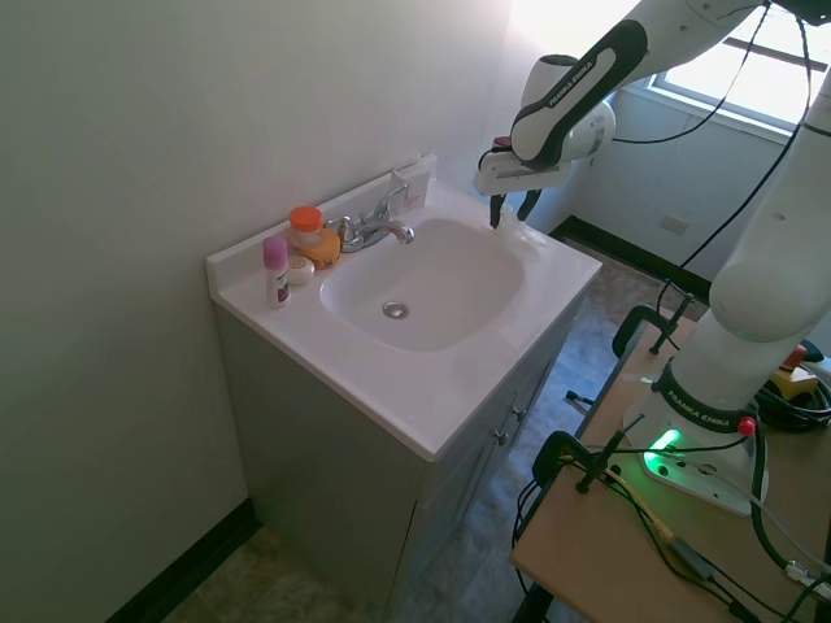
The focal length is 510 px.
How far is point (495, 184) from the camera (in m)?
0.97
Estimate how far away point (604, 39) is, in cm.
66.1
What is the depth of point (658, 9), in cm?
62.1
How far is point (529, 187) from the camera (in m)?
1.01
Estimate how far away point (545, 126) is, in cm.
75.8
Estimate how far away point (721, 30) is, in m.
0.61
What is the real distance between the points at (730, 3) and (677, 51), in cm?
7.0
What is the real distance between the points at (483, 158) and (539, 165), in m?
0.16
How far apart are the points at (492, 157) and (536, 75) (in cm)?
15.5
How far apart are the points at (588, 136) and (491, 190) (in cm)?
22.2
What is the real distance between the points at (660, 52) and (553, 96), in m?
0.15
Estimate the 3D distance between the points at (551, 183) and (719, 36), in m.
0.42
